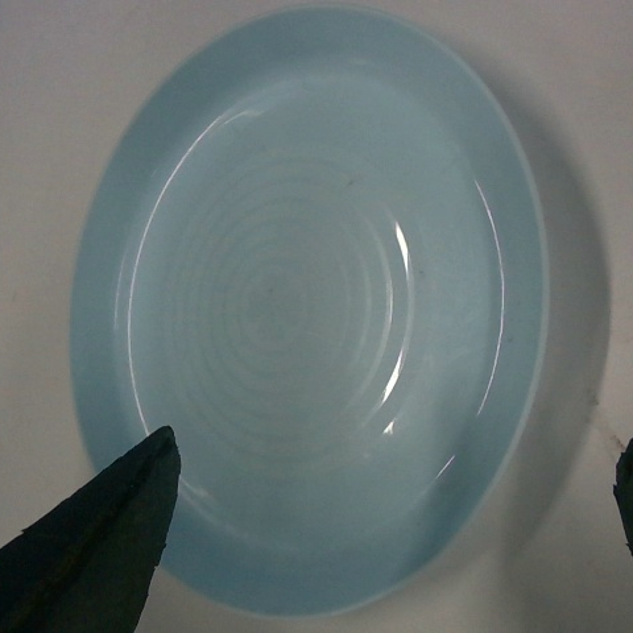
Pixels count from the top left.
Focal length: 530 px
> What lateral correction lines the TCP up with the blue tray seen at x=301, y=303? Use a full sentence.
I need to move sideways to line up with the blue tray seen at x=301, y=303, and the move is 2.6 cm to the left.
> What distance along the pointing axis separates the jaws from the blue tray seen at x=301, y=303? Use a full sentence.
Looking down the gripper's axis, the fingertips are behind the blue tray seen at x=301, y=303 by 7.5 cm.
